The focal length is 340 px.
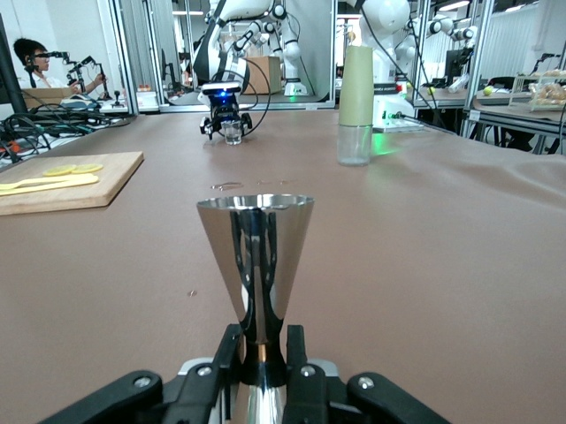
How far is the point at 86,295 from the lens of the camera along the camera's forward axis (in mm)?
309

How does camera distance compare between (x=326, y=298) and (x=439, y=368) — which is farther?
(x=326, y=298)

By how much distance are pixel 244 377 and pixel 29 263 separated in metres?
0.340

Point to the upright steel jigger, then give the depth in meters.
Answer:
(256,265), 0.120 meters

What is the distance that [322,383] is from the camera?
0.367 ft

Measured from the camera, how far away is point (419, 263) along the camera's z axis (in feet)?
1.171

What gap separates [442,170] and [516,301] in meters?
0.441

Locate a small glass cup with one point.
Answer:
(231, 133)

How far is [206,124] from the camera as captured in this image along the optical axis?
100.2 cm

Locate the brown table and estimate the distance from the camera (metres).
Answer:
(424, 248), 0.386 metres

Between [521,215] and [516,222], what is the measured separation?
28mm

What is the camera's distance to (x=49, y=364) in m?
0.235

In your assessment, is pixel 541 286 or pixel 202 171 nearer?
pixel 541 286

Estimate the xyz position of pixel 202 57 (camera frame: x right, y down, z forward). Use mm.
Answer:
(-270, -516, 1113)

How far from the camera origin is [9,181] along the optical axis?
572 millimetres

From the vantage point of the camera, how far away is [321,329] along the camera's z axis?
265mm

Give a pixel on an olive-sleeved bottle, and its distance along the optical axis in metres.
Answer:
(355,106), 0.697 metres

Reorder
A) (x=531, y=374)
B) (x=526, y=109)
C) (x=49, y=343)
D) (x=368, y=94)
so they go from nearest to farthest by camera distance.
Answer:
(x=531, y=374), (x=49, y=343), (x=368, y=94), (x=526, y=109)

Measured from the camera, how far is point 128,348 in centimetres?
24.8

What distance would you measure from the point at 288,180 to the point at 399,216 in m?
0.235

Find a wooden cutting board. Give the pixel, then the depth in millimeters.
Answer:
(97, 192), 526 millimeters

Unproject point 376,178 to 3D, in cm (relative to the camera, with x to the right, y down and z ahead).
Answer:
(16.9, -6.9, 64.0)
